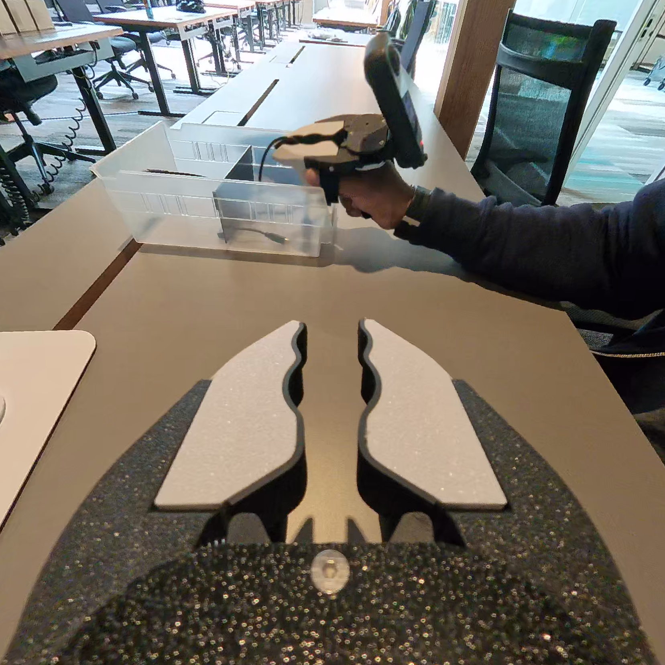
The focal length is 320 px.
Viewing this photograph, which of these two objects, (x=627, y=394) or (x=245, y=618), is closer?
(x=245, y=618)

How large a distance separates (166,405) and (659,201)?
546 millimetres

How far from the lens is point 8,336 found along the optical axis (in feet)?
1.10

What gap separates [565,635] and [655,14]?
3440 millimetres

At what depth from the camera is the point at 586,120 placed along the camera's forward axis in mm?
2505

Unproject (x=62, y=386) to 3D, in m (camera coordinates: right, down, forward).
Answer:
(-0.249, 0.052, 0.296)

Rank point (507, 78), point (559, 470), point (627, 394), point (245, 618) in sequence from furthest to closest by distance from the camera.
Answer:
1. point (507, 78)
2. point (627, 394)
3. point (559, 470)
4. point (245, 618)

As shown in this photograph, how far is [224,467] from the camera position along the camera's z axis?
67 mm

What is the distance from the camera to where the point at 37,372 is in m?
0.31

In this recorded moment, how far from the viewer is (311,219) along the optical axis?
1.418 feet

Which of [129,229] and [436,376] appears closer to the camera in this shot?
[436,376]

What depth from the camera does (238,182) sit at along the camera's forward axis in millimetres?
400

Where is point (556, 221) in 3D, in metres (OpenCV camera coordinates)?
(0.277, -0.134, 0.408)

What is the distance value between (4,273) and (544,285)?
68.6 centimetres

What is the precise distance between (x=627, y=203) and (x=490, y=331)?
0.720 ft

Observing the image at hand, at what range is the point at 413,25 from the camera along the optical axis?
6.119 feet

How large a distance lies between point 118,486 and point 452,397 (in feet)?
0.26

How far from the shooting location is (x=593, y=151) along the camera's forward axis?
351.8 centimetres

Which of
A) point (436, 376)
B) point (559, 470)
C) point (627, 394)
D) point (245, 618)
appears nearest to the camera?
point (245, 618)

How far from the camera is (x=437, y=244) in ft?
1.48

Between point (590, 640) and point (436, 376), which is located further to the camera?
point (436, 376)

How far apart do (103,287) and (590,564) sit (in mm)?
504

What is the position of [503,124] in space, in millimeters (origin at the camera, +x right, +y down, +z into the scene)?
(578, -696, 1141)
